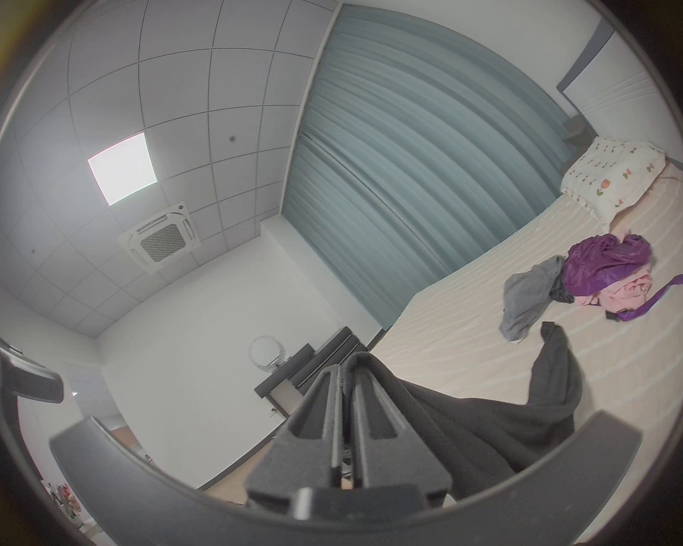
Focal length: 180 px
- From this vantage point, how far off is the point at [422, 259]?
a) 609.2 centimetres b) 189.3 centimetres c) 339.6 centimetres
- b
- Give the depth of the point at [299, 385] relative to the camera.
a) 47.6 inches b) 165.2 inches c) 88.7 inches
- c
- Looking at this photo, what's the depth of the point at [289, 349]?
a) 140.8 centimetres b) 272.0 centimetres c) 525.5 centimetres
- b
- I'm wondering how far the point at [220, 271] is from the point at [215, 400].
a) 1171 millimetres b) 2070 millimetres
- b
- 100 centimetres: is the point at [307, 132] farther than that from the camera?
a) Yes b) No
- a
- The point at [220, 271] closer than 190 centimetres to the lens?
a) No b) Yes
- a
